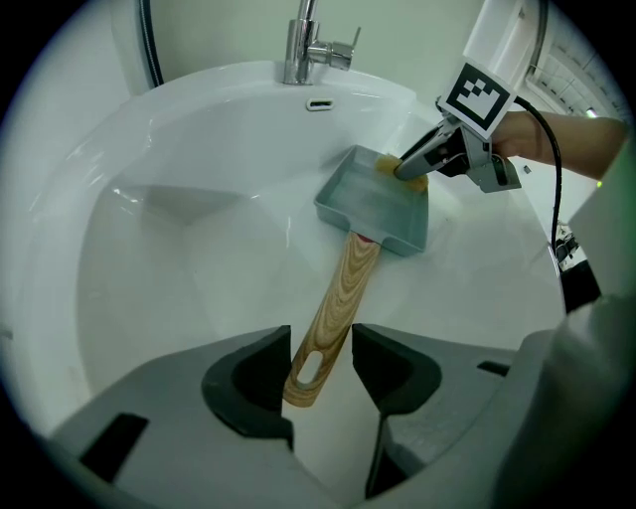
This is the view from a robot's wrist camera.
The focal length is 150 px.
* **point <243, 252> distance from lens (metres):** 0.177
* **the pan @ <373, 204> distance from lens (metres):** 0.245
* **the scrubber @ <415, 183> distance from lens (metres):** 0.206
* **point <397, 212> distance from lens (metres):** 0.245
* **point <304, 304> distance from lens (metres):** 0.168
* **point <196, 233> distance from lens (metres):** 0.165
